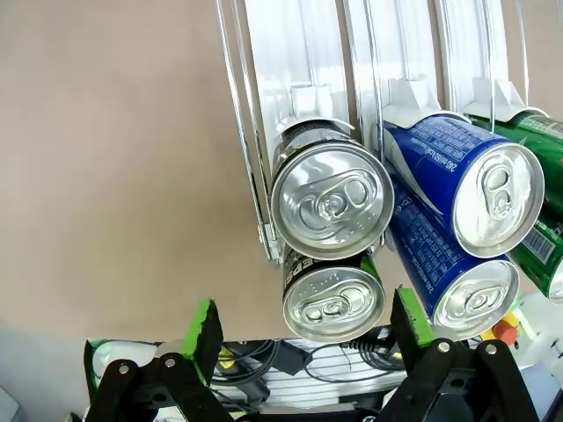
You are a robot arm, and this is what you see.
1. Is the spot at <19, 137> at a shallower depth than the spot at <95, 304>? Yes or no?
yes
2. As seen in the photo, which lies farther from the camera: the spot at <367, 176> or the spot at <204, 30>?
My answer is the spot at <204, 30>.
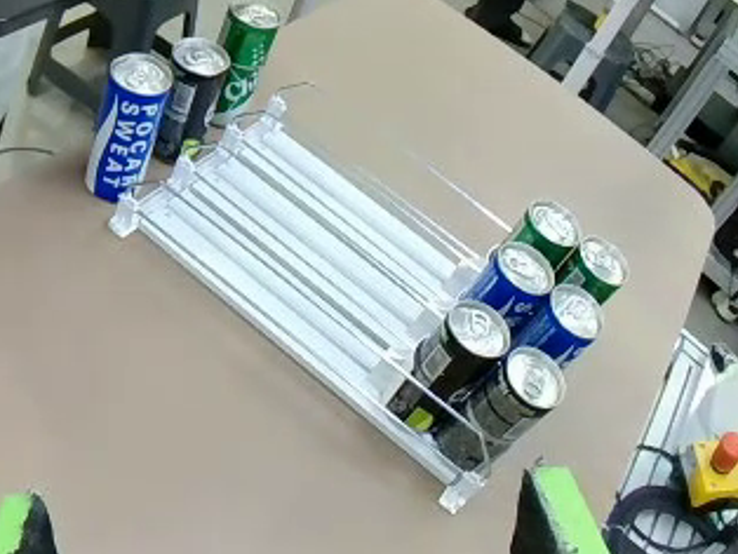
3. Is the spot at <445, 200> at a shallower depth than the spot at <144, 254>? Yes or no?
no
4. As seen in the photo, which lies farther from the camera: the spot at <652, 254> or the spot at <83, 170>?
My answer is the spot at <652, 254>.
